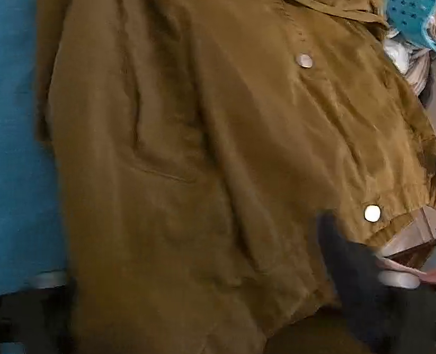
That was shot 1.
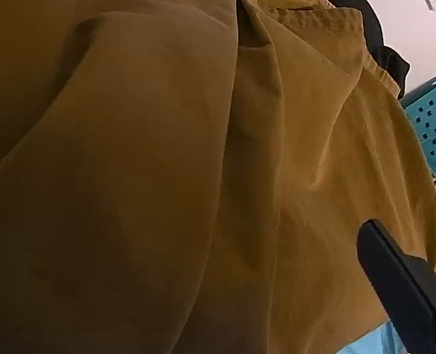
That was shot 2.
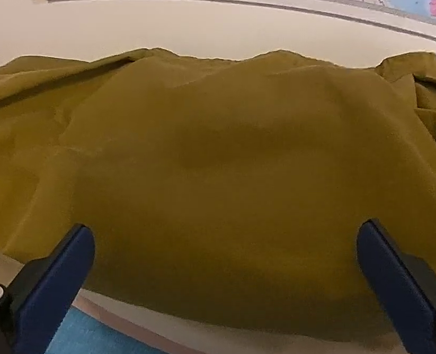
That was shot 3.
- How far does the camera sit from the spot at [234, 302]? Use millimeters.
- about 123 millimeters
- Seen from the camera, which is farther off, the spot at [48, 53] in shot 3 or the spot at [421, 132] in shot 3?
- the spot at [48, 53] in shot 3
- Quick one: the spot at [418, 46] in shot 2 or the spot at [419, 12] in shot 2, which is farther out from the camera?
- the spot at [418, 46] in shot 2
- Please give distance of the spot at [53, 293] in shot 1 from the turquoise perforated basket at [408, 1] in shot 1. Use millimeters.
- about 1045 millimeters
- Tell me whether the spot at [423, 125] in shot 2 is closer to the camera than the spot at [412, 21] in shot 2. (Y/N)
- N
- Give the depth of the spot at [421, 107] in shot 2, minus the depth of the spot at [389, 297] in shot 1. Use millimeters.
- 725 millimeters
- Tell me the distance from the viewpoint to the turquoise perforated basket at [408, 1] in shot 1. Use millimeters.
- about 735 millimeters
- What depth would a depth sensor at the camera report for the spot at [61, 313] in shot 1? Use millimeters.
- about 73 millimeters
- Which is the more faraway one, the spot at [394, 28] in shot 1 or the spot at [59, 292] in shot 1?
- the spot at [394, 28] in shot 1
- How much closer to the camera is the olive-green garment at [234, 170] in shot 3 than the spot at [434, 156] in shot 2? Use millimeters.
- 600 millimeters
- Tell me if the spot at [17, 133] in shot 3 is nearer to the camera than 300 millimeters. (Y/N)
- Y
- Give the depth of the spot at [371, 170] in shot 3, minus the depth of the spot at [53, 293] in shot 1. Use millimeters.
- 65 millimeters
